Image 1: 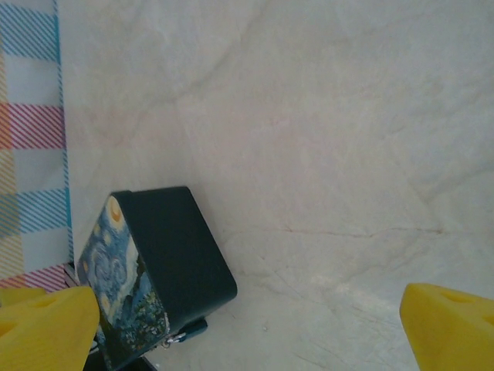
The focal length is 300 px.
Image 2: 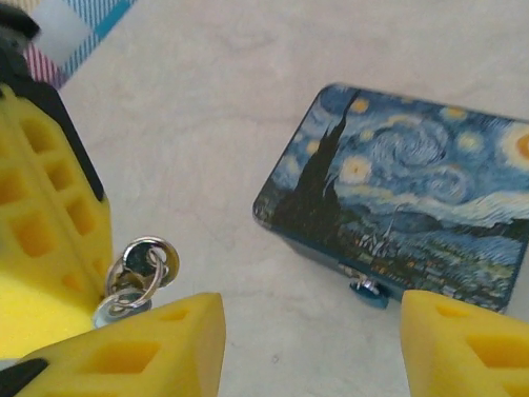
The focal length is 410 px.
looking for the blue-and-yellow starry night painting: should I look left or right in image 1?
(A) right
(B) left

(B) left

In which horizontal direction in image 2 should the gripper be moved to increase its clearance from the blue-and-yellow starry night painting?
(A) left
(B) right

(A) left

